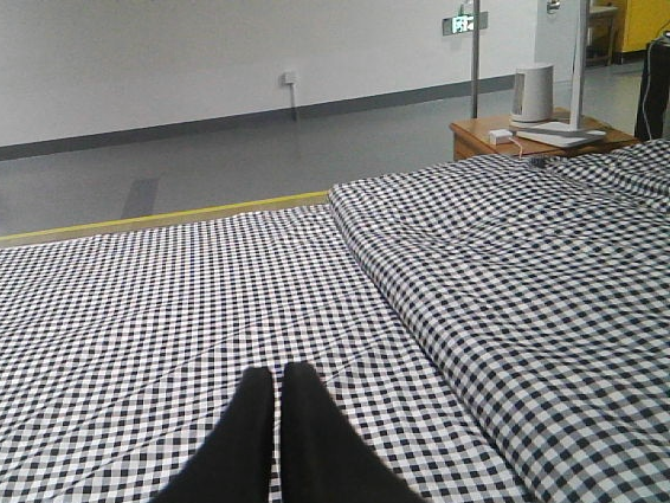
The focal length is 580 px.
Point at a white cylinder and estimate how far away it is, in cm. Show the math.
Location: (534, 79)
Opposite edges: (531, 122), (533, 64)
Apparent span = sqrt((533 - 531)**2 + (122 - 64)**2) = 58 px
Physical span ~ 18.0 cm
Distance = focal length * physical span / apparent span = 580 * 18.0 / 58 = 180.0 cm
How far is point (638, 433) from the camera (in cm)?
58.8
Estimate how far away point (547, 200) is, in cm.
113.9
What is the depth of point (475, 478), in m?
0.667
